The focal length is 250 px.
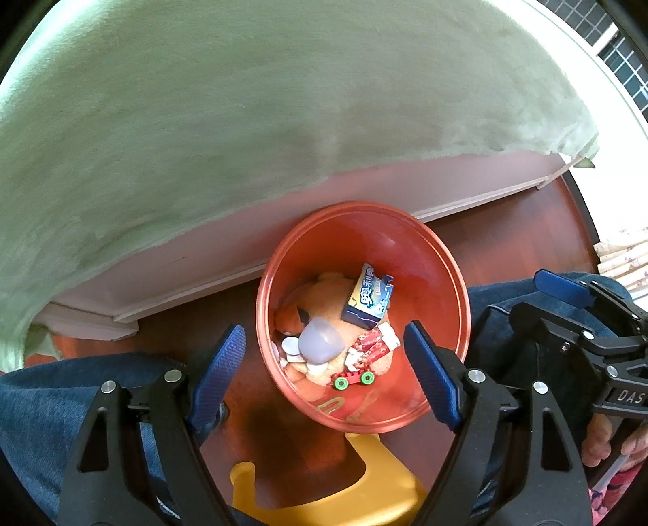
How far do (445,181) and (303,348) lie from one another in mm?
316

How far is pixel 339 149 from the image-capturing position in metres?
0.146

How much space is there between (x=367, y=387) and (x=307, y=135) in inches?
13.18

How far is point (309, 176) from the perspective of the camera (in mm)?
164

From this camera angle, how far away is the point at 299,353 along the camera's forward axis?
0.355m

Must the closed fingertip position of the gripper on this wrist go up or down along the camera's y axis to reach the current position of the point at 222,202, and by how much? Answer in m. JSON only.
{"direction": "up", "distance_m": 0.074}

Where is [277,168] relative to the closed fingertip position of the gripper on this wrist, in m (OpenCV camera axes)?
(-0.029, -0.092, 0.010)

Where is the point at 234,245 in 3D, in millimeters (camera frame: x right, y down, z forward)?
(-97, -19, 253)

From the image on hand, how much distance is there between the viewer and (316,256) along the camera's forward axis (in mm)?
341

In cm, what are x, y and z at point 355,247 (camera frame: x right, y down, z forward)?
(4.2, -2.2, 35.1)

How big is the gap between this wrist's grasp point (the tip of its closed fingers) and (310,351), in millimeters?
222

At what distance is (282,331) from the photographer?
0.366m

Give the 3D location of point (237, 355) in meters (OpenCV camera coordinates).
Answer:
(-0.039, 0.041, 0.101)

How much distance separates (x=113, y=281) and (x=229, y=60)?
0.835 feet

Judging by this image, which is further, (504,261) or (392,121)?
(504,261)

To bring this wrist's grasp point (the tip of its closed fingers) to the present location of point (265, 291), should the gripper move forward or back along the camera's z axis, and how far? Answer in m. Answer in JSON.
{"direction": "forward", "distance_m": 0.081}

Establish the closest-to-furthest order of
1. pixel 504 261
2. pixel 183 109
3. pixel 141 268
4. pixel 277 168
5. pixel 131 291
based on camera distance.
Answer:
pixel 183 109
pixel 277 168
pixel 141 268
pixel 131 291
pixel 504 261

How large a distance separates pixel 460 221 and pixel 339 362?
0.564 meters

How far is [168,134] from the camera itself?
79 millimetres

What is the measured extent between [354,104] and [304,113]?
0.027 metres

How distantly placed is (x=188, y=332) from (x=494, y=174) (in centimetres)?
65.2

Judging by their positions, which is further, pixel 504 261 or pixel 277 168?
pixel 504 261

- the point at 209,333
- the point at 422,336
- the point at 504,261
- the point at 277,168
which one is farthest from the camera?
the point at 504,261

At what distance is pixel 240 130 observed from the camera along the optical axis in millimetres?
99

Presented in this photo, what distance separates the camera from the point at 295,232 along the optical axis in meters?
0.232

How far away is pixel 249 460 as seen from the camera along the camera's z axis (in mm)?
363
